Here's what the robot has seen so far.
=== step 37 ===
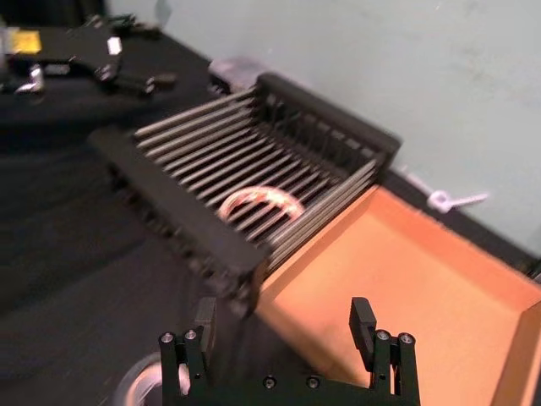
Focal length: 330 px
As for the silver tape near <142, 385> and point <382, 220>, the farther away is point <382, 220>.
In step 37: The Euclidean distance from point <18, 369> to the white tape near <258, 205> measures 26 cm.
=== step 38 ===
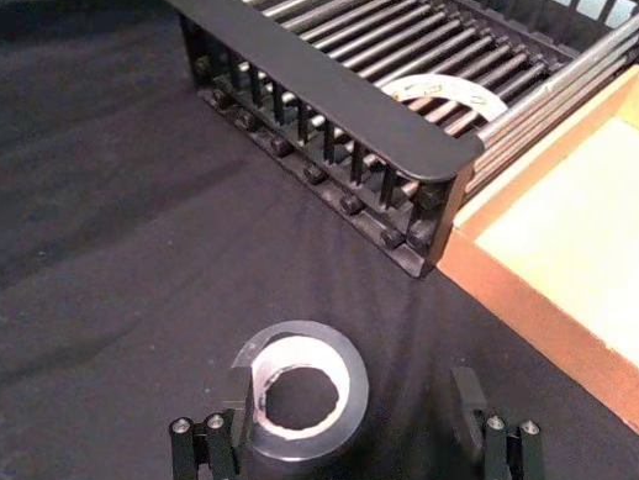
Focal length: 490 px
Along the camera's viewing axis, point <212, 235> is 28 cm out.
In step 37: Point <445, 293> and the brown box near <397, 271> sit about 5 cm from each other.
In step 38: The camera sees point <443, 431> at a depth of 21 cm.
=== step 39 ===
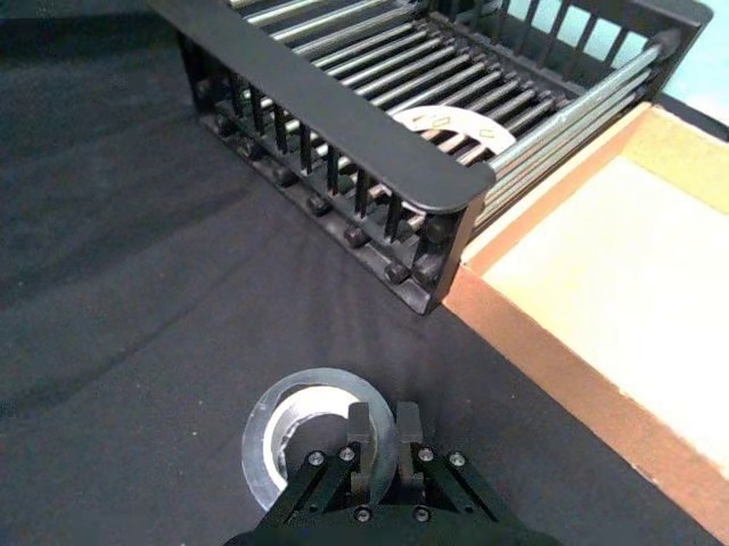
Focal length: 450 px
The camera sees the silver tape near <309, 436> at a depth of 19 cm.
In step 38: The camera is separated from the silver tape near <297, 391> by 22 cm.
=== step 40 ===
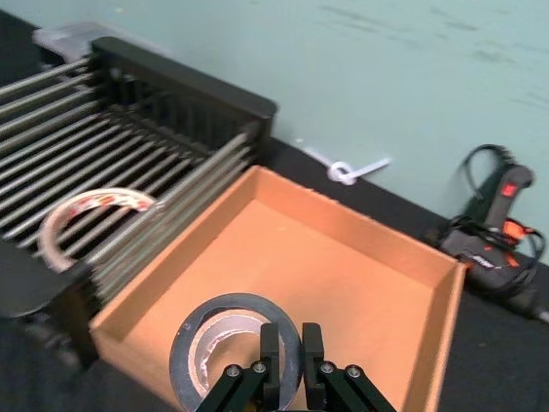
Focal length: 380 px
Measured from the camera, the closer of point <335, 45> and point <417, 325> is point <417, 325>.
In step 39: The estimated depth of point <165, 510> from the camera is 17 cm.
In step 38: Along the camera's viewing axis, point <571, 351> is 22 cm out.
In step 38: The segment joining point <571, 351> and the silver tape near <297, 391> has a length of 13 cm.
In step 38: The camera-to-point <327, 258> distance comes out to 27 cm.
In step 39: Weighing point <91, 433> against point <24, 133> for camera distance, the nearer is point <91, 433>.
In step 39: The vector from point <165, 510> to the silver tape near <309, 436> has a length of 6 cm.
